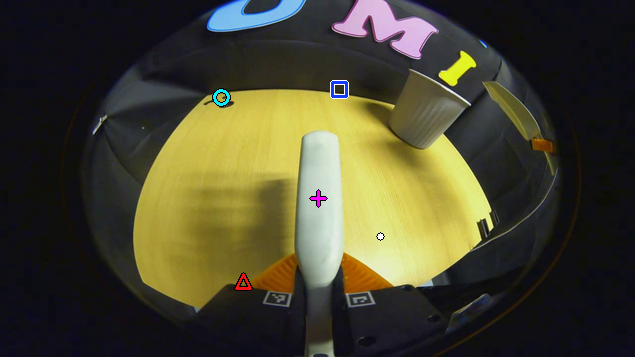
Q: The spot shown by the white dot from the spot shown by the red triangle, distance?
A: 9.1 inches
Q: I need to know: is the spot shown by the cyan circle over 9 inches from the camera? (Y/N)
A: Y
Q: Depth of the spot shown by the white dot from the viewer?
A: 9.5 inches
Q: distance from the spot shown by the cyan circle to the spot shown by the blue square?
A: 18.7 inches
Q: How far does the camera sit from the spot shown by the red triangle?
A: 6.5 inches
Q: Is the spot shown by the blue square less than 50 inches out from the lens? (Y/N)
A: Y
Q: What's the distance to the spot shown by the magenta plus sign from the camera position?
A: 4.6 inches
